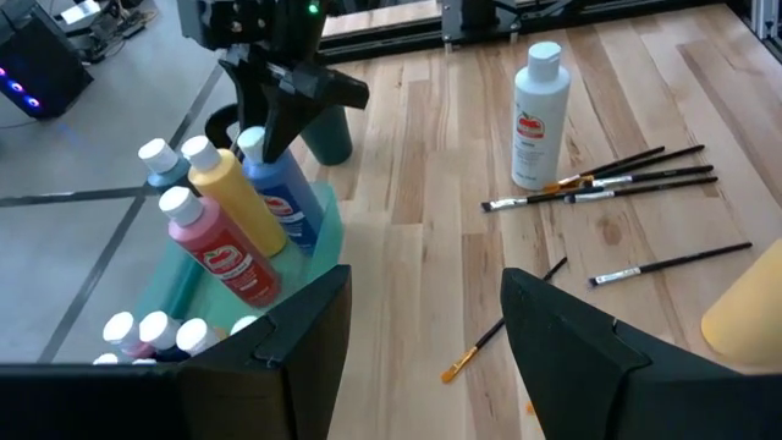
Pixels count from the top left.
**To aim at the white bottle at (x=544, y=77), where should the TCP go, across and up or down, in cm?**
12.3 right, 5.8 up

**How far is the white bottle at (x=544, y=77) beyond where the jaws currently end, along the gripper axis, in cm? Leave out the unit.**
27.8

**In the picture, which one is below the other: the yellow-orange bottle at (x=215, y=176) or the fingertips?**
the fingertips

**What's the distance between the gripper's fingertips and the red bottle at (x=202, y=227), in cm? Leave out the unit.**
28.1

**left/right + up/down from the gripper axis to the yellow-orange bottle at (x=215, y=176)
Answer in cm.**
18.0 left, 3.1 down

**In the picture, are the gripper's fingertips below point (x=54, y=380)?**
no

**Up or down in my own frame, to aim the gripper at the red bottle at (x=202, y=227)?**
down

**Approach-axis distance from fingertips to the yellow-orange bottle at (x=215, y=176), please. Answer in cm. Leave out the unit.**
27.1

